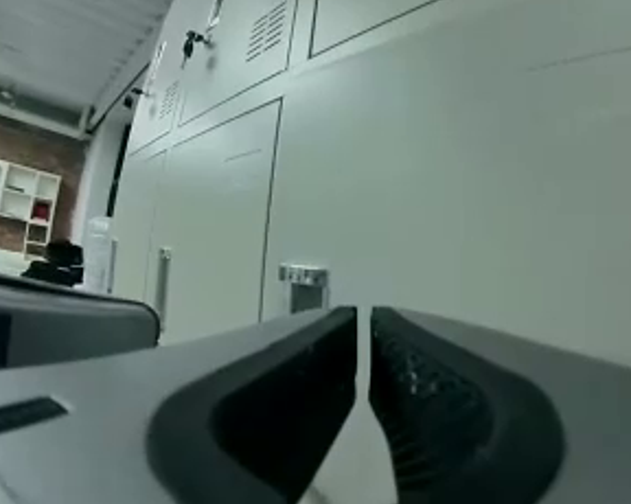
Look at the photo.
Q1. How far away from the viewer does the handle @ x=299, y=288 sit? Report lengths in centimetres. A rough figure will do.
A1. It's 25 centimetres away.

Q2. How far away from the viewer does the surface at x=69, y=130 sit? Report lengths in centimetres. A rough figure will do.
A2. It's 345 centimetres away.

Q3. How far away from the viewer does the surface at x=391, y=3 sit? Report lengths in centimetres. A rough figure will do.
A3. It's 19 centimetres away.

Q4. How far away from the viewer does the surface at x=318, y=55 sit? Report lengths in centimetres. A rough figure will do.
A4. It's 25 centimetres away.

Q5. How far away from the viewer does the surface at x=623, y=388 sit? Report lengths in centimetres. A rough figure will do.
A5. It's 5 centimetres away.

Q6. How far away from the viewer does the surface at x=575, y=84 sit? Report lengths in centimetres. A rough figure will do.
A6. It's 11 centimetres away.

